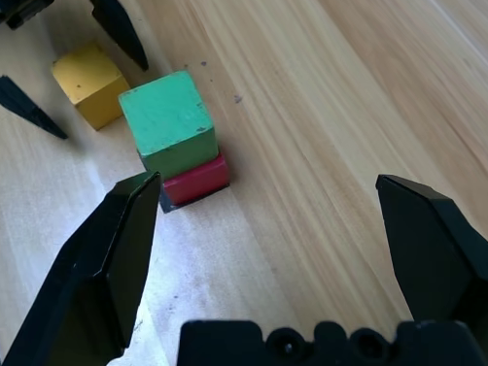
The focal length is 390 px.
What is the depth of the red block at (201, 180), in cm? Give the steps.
True size ≈ 4.2 cm
Edges: (168, 197), (227, 167)
Size in pixels = √((227 − 168)² + (197 − 167)²) = 66 px
Depth = focal length × true size / size in pixels = 390 × 4.2 / 66 = 24.8 cm
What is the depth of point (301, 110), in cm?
28.7
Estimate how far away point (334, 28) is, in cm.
31.6
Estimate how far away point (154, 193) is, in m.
0.119
